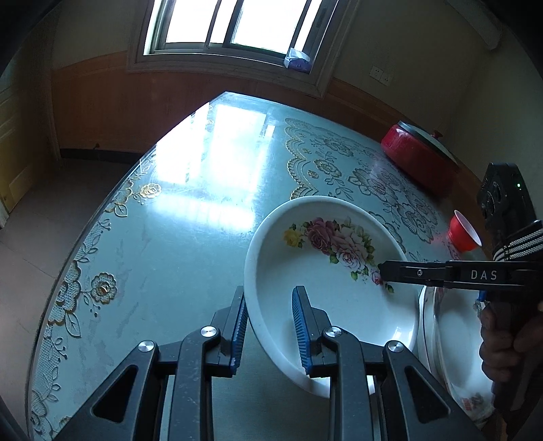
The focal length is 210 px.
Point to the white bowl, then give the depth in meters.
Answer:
(325,271), 0.161 meters

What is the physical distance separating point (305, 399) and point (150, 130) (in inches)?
68.20

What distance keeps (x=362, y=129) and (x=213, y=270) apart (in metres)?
1.468

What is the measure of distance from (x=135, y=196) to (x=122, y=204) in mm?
19

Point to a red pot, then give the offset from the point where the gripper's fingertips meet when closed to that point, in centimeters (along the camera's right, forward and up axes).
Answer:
(417,152), offset (45.2, 35.5, 29.2)

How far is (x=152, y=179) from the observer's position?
0.222m

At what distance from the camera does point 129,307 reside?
0.412 feet

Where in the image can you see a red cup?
(463, 233)

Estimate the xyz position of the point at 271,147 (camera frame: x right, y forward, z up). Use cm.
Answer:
(0.2, 35.9, 16.4)

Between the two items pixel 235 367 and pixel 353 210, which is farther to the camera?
pixel 353 210

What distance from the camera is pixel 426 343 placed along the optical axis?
13.4 cm

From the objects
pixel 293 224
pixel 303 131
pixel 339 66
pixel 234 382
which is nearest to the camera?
pixel 234 382

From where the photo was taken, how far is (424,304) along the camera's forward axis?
16.6cm

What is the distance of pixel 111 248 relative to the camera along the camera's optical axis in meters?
0.150

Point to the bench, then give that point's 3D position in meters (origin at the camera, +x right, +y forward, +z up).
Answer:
[163, 237], at (-0.100, 0.176, -0.001)

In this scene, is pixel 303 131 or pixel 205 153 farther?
pixel 303 131

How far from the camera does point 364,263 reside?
17.5cm

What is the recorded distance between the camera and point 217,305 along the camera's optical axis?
5.94 inches

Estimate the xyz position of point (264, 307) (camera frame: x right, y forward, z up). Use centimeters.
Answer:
(-0.4, 11.7, -4.2)

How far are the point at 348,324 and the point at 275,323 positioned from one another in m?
0.061

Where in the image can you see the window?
(230, 24)

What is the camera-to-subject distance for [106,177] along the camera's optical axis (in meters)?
1.318
